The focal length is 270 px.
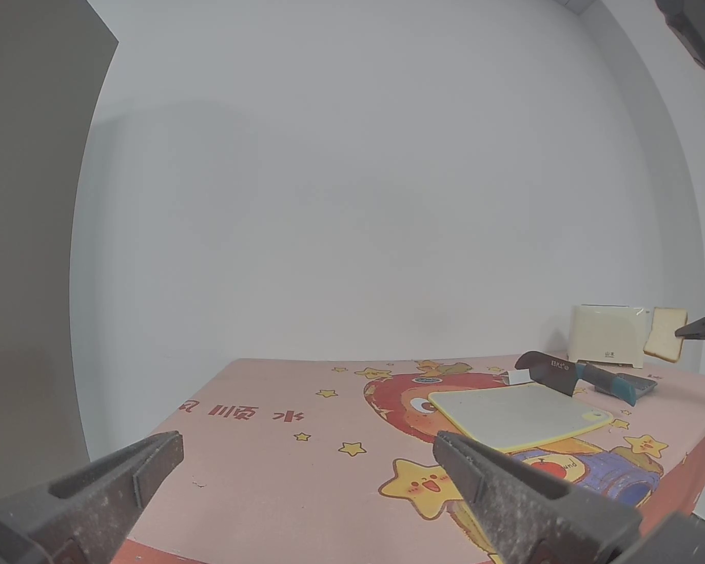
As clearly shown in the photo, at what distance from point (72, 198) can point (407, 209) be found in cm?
85.4

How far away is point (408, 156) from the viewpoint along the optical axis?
752 millimetres

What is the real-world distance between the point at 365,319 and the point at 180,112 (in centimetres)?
83.9

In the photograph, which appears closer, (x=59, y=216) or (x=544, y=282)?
(x=59, y=216)

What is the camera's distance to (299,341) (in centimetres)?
67.1

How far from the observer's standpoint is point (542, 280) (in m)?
0.818

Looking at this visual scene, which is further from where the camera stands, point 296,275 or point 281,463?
point 296,275

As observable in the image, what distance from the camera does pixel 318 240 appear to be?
693 mm

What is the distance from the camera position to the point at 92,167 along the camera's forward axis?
579 mm

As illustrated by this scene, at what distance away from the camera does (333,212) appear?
705 mm

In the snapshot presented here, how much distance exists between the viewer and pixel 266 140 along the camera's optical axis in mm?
685

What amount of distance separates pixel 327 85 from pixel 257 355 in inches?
32.24

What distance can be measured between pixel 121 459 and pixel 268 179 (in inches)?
28.68

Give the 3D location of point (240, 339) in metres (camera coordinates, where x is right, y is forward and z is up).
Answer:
(-0.286, 0.642, -0.150)

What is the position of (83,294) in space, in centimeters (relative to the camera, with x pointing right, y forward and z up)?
(-80.2, 55.4, -2.1)

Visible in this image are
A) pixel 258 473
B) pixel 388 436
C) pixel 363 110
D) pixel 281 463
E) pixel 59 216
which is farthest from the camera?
pixel 363 110

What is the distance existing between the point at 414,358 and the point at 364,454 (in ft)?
1.608

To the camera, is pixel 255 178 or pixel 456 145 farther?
pixel 456 145

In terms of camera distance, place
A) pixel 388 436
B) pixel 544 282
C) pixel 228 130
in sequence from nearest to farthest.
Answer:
pixel 388 436
pixel 228 130
pixel 544 282

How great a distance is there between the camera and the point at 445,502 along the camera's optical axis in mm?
183

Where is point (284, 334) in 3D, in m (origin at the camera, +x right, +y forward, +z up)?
(-0.172, 0.664, -0.136)

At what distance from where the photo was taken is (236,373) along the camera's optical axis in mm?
516

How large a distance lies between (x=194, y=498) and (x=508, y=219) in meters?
0.975
